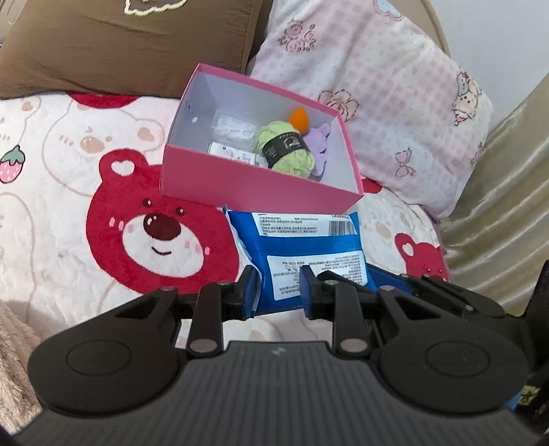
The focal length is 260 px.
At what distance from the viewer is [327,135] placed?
0.50 metres

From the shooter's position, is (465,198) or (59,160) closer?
(59,160)

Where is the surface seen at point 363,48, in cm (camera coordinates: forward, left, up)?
(41.9, -17.5, 34.1)

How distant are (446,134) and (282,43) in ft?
1.44

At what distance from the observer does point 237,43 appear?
40.4 cm

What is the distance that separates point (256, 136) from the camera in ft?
1.48

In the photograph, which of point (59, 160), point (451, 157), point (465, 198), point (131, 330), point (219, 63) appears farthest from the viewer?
point (465, 198)

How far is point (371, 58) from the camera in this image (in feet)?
1.41

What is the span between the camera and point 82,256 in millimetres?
251

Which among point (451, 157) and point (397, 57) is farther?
point (451, 157)

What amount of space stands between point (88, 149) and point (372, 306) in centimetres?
43.6

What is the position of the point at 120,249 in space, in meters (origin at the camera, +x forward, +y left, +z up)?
(0.283, 0.199, -0.041)

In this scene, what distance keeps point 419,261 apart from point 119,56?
75.7 cm

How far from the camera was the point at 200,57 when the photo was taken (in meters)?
0.40

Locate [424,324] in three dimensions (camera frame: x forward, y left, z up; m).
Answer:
(0.064, -0.045, -0.033)

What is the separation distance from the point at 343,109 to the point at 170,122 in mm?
349

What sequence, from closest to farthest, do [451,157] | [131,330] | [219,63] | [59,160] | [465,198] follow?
[131,330]
[59,160]
[219,63]
[451,157]
[465,198]

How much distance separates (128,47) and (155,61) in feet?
0.21

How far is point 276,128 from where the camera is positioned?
0.43 meters

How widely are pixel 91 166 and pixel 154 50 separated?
24.0cm

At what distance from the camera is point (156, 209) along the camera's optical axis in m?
0.33

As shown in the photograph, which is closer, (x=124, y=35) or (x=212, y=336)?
(x=212, y=336)

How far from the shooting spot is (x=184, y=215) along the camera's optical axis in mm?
350
